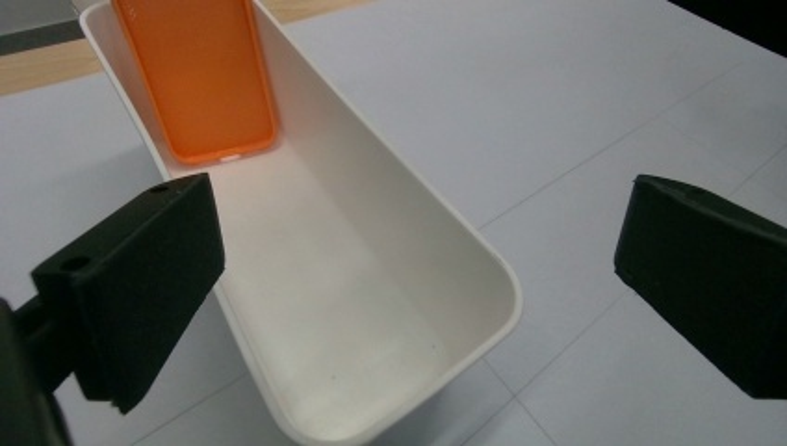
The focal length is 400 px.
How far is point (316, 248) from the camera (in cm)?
25.8
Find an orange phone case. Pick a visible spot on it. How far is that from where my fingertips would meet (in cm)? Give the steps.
Where the fingertips would meet: pixel (411, 205), depth ≈ 10.8 cm
Orange phone case: pixel (192, 36), depth ≈ 25.4 cm
Ahead = object depth - fingertip depth = 25.4 - 10.8 = 14.6 cm
Right of the fingertips ≈ -13.3 cm
Down from the fingertips ≈ -11.4 cm
Straight-line distance = √(ahead² + right² + down²) = √(14.6² + (-13.3)² + (-11.4)²) = 22.8 cm
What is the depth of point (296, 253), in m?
0.25
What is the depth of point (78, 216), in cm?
25.6
